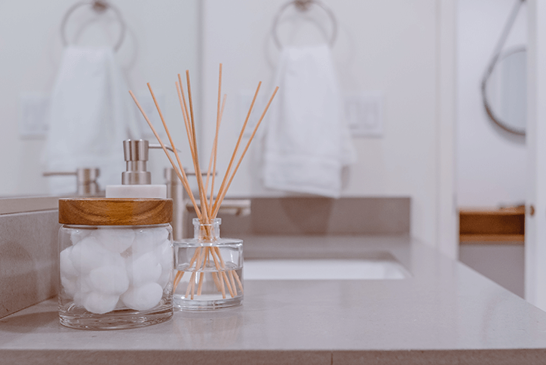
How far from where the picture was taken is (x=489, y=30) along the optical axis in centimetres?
241

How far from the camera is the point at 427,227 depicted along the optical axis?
1396 mm

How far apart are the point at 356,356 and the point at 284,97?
100 centimetres

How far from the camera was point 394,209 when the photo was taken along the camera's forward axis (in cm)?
135

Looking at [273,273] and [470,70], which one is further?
[470,70]

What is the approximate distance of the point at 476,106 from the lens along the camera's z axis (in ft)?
7.95

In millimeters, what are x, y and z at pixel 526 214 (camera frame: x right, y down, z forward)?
(797, 102, 1479)

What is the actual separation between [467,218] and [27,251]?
60.2 inches

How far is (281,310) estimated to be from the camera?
0.53 meters

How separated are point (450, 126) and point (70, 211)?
118 centimetres

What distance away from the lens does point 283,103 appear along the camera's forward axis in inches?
52.0

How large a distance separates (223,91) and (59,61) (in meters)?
0.56

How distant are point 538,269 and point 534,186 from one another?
247 mm

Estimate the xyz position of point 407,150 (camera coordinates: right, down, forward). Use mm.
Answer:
(395, -95, 1382)

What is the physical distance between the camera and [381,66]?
1375mm

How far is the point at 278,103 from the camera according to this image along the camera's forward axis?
1332 mm

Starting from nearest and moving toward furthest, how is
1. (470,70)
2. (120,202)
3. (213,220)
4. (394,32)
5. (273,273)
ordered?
(120,202) < (213,220) < (273,273) < (394,32) < (470,70)

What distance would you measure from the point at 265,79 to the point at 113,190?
0.92 metres

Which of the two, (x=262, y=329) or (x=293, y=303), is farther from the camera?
(x=293, y=303)

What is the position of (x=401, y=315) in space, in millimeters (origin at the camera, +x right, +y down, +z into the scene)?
(138, 143, 505)

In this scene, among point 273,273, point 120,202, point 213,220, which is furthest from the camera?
point 273,273

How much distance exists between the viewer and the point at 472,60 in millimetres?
2412
